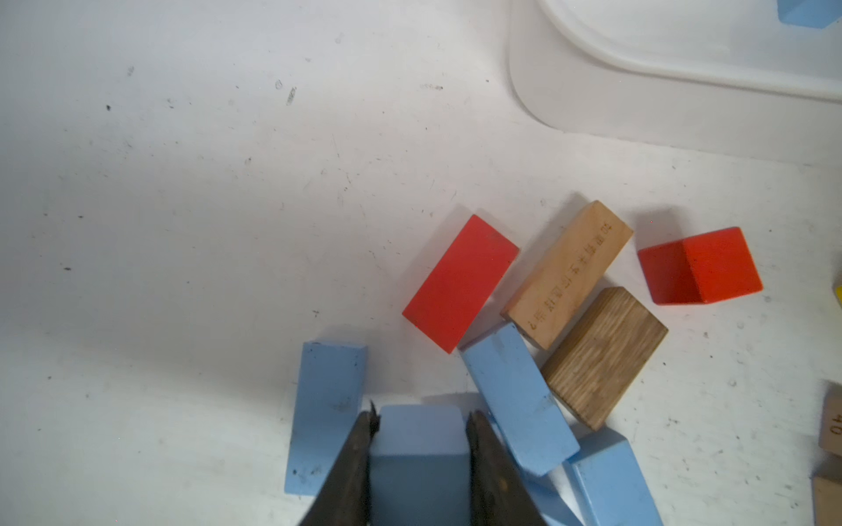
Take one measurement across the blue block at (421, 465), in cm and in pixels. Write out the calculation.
Physical size ≈ 2.6 cm
Opposite edges: (369, 465), (470, 465)
Size in pixels = 470 − 369 = 101 px
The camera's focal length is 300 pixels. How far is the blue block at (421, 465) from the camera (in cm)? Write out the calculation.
Distance from the camera = focal length × physical size ÷ size in pixels = 300 × 2.6 ÷ 101 = 7.7 cm
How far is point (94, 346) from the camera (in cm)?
15.1
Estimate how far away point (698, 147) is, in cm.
17.4
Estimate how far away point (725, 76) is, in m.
0.120
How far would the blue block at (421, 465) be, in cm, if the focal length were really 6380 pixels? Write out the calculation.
Distance from the camera = focal length × physical size ÷ size in pixels = 6380 × 2.6 ÷ 101 = 164.2 cm
